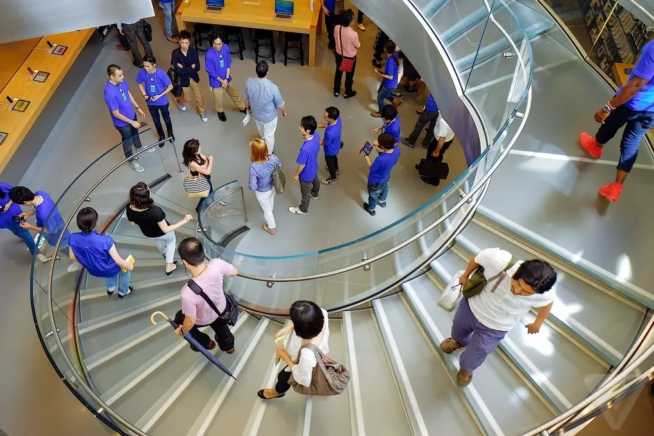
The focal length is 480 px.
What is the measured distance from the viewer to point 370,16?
659 cm

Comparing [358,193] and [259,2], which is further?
[259,2]

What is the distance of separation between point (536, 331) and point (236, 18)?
689 cm

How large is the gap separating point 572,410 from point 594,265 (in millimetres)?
1379

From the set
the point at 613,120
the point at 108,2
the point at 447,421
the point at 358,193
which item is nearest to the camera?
the point at 447,421

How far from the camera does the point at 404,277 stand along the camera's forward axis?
492 cm

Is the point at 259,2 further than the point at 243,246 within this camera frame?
Yes

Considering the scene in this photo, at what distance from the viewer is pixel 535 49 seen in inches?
247

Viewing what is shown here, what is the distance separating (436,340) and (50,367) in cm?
408

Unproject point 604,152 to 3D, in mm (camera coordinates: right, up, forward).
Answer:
(2910, 681, 5047)

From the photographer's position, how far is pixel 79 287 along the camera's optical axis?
5.42 metres

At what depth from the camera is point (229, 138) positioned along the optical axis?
7281 mm

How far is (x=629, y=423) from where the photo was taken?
4574 mm

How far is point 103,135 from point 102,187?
1.89 meters

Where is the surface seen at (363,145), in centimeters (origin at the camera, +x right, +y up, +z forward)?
(51, 99, 664)

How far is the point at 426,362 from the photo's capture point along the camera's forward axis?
4.17 m

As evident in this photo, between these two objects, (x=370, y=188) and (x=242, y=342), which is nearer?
(x=242, y=342)

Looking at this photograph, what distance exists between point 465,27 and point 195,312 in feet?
13.6

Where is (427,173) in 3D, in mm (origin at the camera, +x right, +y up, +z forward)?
(1384, 611, 6605)

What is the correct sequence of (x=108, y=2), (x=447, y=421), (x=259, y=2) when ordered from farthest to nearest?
(x=259, y=2)
(x=108, y=2)
(x=447, y=421)

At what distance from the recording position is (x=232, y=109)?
770 cm

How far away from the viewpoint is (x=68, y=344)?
4719 mm

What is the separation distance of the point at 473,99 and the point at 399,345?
2.74m
